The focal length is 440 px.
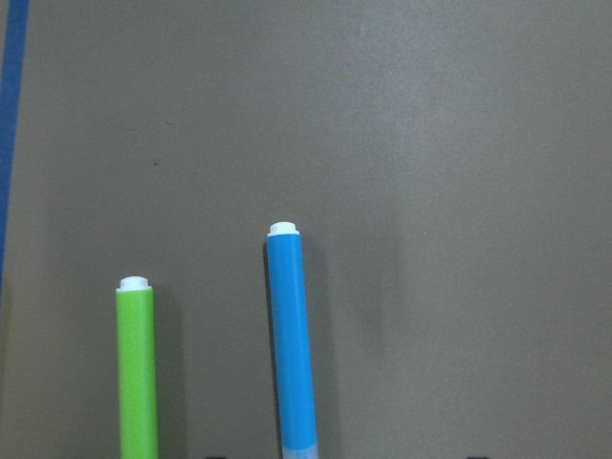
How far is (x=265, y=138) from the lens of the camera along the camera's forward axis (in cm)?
22.0

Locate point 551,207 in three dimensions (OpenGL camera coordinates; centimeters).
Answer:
(12.2, 1.1, -21.8)

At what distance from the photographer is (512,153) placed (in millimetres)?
221

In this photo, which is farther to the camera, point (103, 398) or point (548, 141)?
point (548, 141)

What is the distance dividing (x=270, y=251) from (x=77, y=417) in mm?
115

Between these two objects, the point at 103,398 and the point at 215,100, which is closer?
the point at 103,398

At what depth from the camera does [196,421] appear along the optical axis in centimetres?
20.1

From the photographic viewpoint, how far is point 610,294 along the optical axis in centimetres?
21.3

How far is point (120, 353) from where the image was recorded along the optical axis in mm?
192

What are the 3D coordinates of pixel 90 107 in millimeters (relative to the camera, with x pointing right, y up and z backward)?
(-107, 60, -220)

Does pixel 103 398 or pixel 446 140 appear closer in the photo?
pixel 103 398

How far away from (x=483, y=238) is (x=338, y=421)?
0.363 ft

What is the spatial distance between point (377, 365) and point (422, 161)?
101 mm

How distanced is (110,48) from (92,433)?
7.32 inches

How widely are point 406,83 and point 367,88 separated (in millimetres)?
20

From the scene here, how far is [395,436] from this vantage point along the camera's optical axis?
0.20 meters

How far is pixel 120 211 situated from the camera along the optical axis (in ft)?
0.70

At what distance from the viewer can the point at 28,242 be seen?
0.21 m

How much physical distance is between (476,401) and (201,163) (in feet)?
0.56

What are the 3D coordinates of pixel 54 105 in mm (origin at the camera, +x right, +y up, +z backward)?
(-124, 61, -220)

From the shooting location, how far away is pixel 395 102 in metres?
0.22
